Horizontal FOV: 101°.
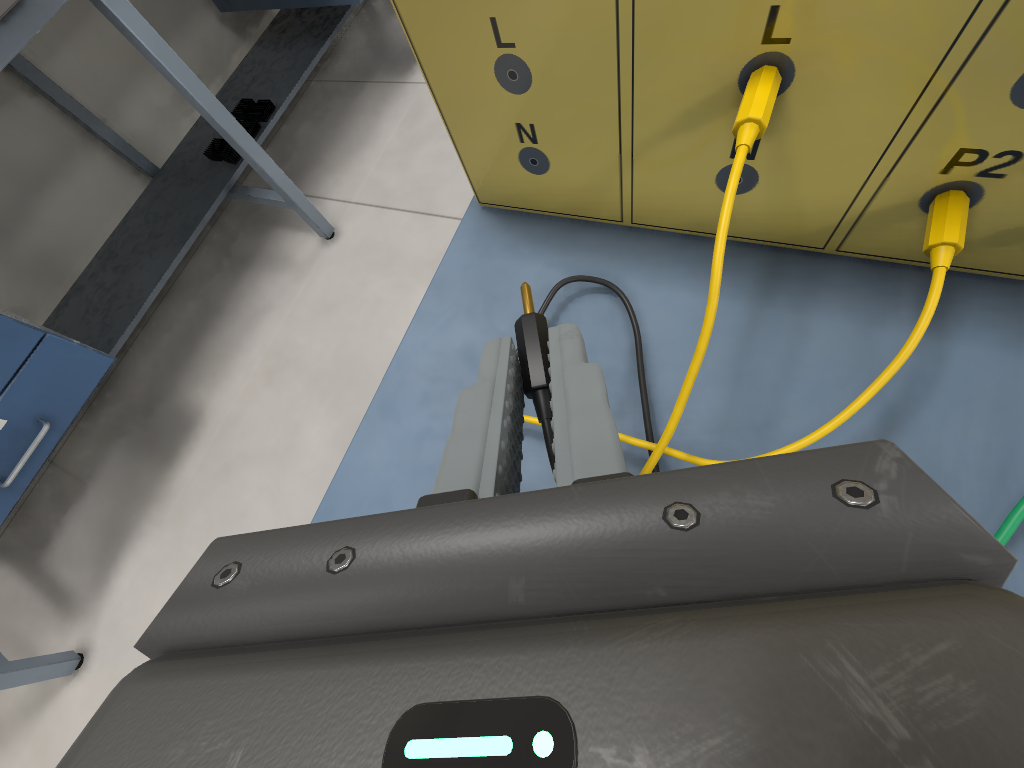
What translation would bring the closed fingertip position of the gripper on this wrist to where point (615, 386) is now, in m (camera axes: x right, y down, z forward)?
(0.054, 0.012, 0.106)

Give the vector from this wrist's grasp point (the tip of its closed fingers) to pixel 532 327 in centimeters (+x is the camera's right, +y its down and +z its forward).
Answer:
(-0.1, -1.0, 0.0)

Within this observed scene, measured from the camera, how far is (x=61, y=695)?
1.121m

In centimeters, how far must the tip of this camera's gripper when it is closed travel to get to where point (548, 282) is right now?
15.8

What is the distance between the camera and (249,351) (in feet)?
4.597

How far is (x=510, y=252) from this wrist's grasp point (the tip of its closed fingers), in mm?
185

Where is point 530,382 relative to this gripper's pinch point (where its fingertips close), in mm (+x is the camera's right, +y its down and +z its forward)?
(-2, 10, -8)

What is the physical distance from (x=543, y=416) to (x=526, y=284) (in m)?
0.054

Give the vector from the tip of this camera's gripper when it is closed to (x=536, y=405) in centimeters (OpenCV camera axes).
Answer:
(0.0, 1.7, -0.7)

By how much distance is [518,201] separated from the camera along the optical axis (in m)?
0.315

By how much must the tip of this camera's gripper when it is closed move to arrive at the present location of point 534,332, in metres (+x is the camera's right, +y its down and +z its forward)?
(-0.001, -0.008, -0.001)

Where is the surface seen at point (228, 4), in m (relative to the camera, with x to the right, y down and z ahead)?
(-1.045, -1.398, 1.571)

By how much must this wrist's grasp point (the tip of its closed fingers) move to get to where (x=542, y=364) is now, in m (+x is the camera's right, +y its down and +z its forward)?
(0.002, 0.003, -0.006)

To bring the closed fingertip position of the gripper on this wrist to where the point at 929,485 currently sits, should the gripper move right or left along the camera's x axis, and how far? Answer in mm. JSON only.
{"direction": "right", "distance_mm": 42}

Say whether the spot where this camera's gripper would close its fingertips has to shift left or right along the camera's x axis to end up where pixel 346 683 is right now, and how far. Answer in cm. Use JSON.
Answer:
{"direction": "left", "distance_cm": 2.8}

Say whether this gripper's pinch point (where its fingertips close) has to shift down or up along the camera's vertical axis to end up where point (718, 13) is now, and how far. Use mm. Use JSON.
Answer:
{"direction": "up", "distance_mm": 136}

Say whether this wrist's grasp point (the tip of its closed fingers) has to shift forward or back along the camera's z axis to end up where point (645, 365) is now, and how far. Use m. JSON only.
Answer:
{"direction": "forward", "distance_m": 0.106}

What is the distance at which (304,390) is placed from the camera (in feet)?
4.218
